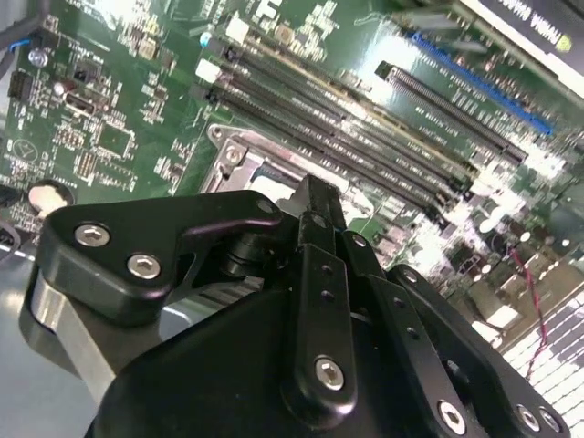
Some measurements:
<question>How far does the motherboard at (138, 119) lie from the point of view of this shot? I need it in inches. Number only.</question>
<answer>7.3</answer>
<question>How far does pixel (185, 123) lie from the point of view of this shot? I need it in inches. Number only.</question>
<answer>7.4</answer>
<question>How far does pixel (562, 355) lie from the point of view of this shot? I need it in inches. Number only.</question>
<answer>8.9</answer>
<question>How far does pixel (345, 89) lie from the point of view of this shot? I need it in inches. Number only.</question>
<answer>7.1</answer>
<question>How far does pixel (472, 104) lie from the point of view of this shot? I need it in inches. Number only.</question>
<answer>7.3</answer>
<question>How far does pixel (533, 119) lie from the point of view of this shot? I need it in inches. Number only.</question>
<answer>7.0</answer>
